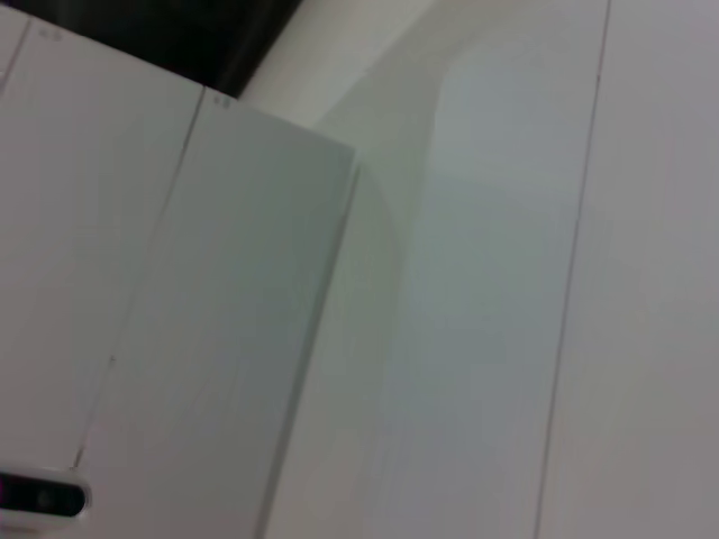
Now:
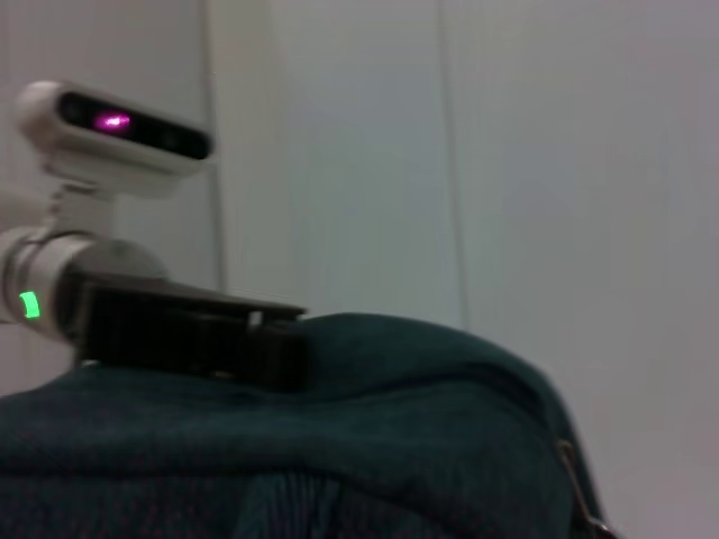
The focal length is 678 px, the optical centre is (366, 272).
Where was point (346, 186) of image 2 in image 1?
[420, 442]
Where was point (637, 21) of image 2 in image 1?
out of view
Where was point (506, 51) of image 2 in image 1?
[616, 372]
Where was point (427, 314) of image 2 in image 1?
out of view
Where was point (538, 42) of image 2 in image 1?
[652, 376]
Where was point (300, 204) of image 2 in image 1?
[368, 442]
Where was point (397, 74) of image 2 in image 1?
[499, 353]
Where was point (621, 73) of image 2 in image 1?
out of view
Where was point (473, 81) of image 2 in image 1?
[576, 388]
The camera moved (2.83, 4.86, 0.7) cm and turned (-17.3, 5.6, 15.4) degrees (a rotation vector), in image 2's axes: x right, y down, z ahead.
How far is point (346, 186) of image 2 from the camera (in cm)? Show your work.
Same point in image 1: (420, 442)
Lens distortion: small
Corrected for the turn = (420, 442) rotated by (17.3, -5.6, -15.4) degrees = (368, 225)
Parallax in y = 225 - 186 = 39 px
Pixels from centre = 225 - 272 = -47 px
Depth = (focal length × move down - pixels from centre × move ahead) / parallax = (678 × 4.86 - (-47) × 0.7) / 39 = (3295.08 - (-32.9)) / 39 = 3327.98 / 39 = 85.3 cm
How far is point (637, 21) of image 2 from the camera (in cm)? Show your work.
Same point in image 1: out of view, so can't triangulate
Depth ≈ 51.0 cm
